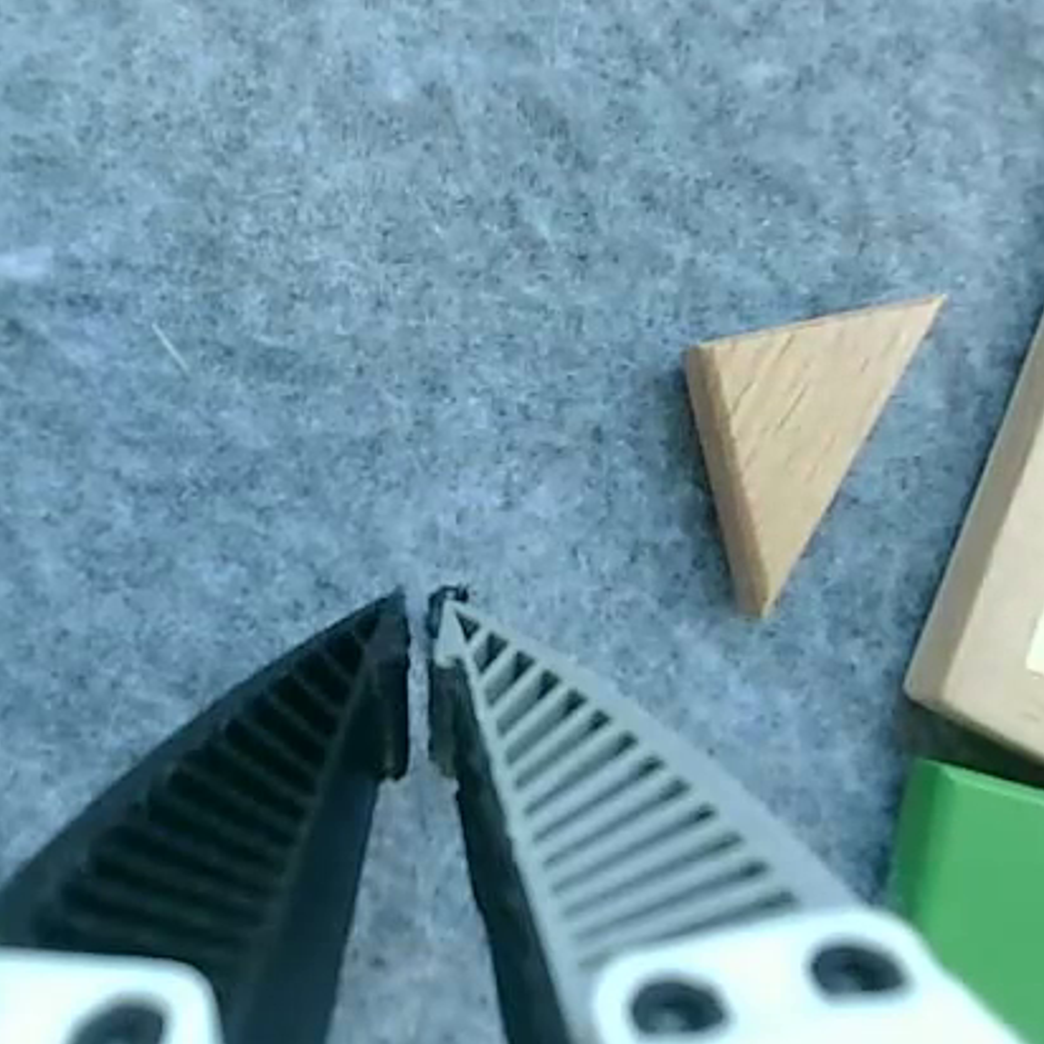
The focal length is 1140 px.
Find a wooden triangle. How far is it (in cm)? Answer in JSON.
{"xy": [802, 424], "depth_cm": 14.0}
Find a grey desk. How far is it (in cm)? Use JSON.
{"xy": [171, 226], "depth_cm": 13.6}
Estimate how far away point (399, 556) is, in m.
0.137
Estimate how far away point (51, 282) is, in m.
0.133
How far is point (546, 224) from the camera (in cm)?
14.5
